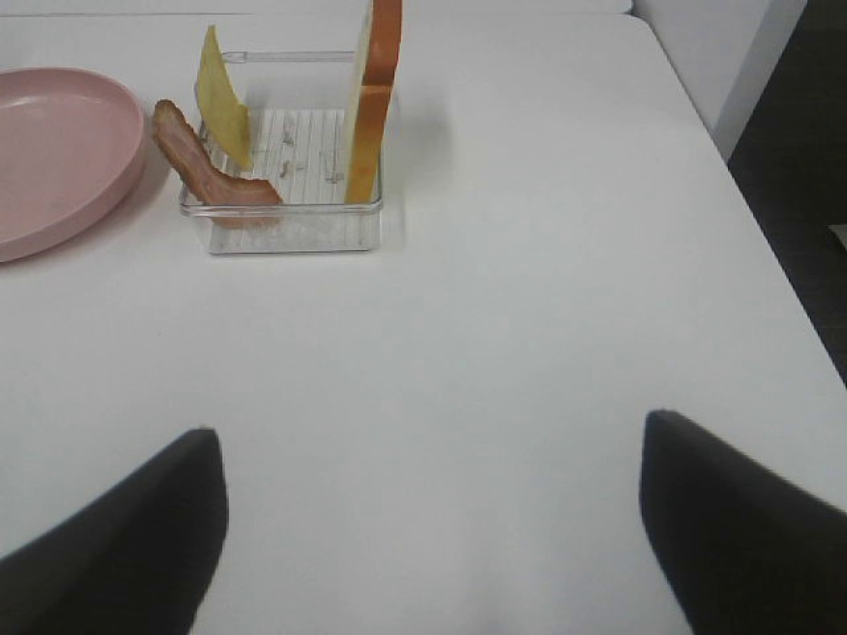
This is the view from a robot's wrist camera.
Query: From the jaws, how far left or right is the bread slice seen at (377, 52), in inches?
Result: 0.8 inches to the left
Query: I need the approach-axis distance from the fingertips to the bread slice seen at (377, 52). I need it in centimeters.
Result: 34.1 centimeters
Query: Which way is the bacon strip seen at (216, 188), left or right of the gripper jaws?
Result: left
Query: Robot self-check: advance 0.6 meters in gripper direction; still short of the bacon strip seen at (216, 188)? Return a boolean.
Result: false
